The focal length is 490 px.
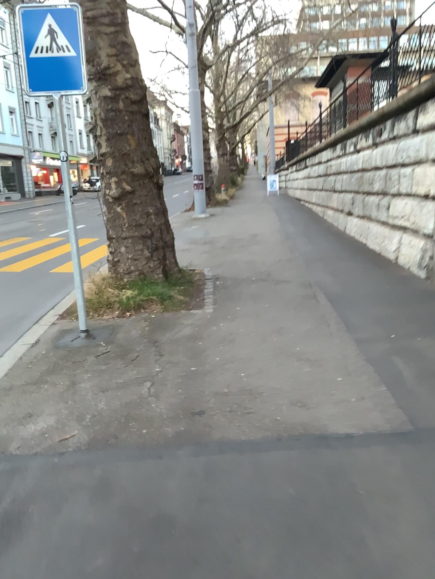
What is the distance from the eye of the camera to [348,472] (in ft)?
7.86

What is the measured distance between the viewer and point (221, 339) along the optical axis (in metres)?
4.48

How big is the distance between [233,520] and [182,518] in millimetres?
226

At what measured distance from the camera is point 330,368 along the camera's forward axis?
3.62 m

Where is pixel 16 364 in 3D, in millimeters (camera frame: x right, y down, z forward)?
(-1729, 646, 4229)

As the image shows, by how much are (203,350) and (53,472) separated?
1.84 meters

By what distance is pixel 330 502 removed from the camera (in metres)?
2.19

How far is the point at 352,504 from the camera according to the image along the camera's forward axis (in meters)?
2.17

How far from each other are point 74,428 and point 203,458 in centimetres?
93

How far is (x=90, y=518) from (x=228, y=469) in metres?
0.70

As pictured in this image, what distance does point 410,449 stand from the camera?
2549 mm

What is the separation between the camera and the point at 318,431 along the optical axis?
9.18 feet

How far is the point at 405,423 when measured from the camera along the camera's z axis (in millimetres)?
2782

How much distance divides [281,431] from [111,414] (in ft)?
3.70

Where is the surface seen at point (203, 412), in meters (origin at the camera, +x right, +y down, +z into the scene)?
(-0.09, 0.79, 3.15)

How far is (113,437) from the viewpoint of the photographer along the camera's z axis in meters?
2.94

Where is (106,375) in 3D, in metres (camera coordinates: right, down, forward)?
(-0.87, 0.68, 3.84)

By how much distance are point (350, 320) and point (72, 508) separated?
3.08 m
